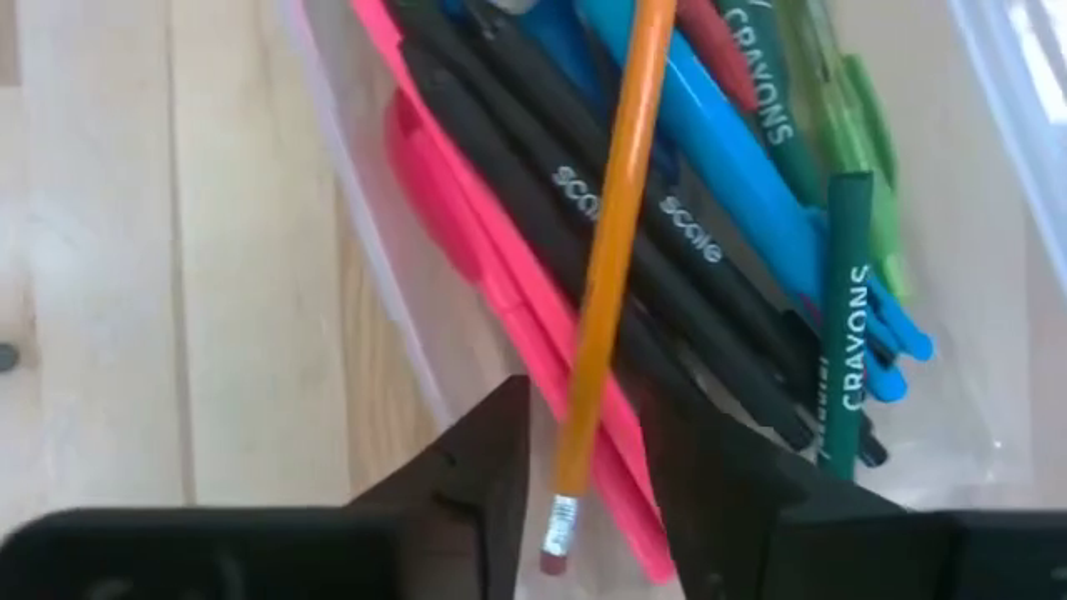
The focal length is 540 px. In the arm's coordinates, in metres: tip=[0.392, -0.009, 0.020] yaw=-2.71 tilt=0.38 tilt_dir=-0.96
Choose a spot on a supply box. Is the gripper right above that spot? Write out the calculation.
Supply box: at (360, 199)
Spot straight below the gripper: (589, 397)
Error right in the picture ≈ -0.060 m
Error up in the picture ≈ 0.046 m
Picture right, in the arm's axes = (cos(yaw), sin(yaw)) = (cos(-2.71), sin(-2.71)) = (-0.908, -0.418)
Picture up, in the arm's axes = (-sin(yaw), cos(yaw)) = (0.418, -0.908)
Move = error right * picture right + error up * picture up = -0.060 * (-0.908, -0.418) + 0.046 * (0.418, -0.908) = (0.074, -0.017) m
New position = tip + move = (0.392, -0.009) + (0.074, -0.017) = (0.466, -0.026) m
Length of the move = sqrt(0.074^2 + (-0.017)^2) = 0.076 m
Lined up (within 0.02 m)? 0.076 >= 0.02, so no
